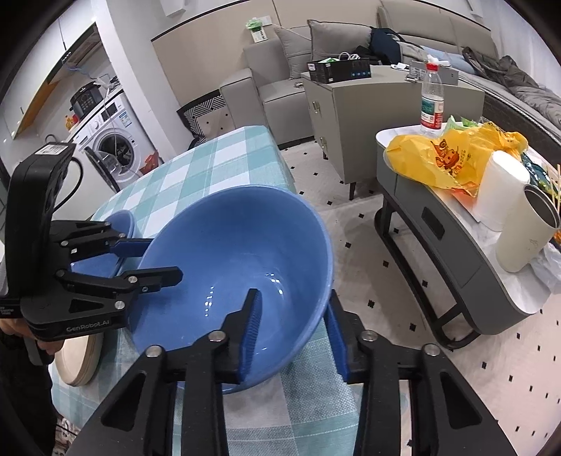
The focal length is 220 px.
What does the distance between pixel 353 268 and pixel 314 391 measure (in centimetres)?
58.4

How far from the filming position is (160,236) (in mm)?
178

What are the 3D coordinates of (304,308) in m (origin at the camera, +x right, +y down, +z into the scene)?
(0.011, 0.049, 0.154)

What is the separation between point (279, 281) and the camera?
0.193 m

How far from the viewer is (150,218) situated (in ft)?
1.215

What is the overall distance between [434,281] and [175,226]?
2.361 ft

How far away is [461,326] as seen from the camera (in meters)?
0.492

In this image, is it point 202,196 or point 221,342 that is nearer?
point 221,342

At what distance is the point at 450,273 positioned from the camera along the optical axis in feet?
1.216

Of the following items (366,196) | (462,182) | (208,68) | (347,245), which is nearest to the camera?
(462,182)

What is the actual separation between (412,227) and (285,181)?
373 mm

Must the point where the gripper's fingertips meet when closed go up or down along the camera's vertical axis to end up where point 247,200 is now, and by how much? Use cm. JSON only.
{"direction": "up", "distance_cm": 7.5}

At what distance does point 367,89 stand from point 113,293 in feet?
2.343

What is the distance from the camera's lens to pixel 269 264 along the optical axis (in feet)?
0.662

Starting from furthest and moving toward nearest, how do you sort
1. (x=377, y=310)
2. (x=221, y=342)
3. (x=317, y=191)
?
(x=317, y=191)
(x=377, y=310)
(x=221, y=342)

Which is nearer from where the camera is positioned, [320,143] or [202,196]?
[202,196]

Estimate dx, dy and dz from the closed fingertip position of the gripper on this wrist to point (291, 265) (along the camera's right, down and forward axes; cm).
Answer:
(0.0, -1.7, 5.3)

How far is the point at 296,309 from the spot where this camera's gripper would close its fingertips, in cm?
3.9

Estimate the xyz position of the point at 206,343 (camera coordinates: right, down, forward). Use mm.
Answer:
(-33, 39, 73)

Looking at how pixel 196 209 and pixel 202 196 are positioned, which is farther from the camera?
pixel 202 196

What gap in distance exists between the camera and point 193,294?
189mm

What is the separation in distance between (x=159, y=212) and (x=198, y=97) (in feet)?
5.652

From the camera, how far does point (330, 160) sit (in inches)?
33.89

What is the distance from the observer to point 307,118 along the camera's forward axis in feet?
3.590

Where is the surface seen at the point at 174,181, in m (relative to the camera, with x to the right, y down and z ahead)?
(-0.273, -0.144, 0.438)

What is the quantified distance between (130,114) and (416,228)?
1715 mm

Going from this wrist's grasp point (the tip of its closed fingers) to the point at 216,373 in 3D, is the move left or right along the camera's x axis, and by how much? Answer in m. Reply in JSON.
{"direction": "left", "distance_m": 0.028}
